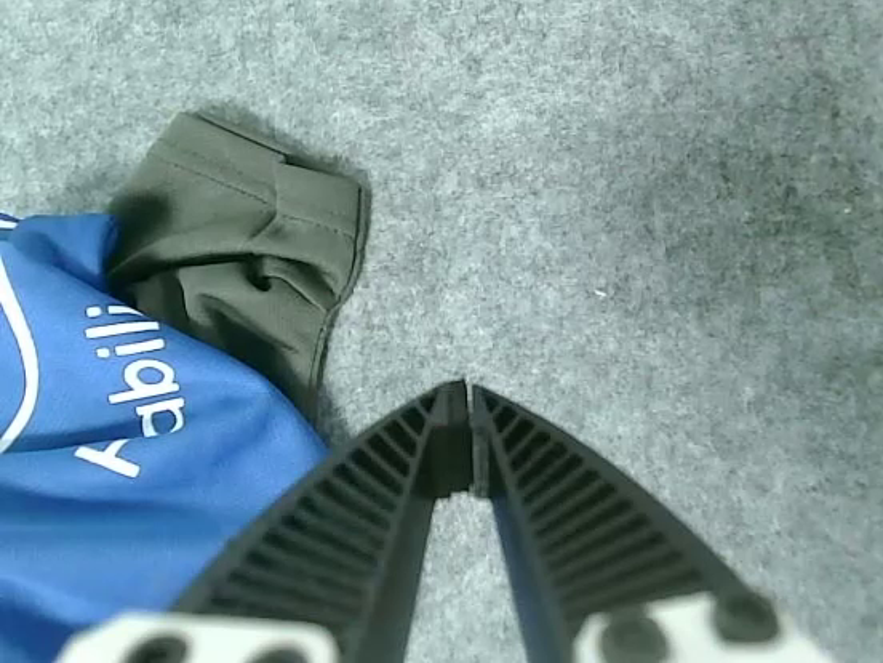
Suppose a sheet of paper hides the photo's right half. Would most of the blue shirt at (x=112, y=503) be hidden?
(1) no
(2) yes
(1) no
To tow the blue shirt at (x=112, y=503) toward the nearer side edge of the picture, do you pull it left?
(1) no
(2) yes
(2) yes
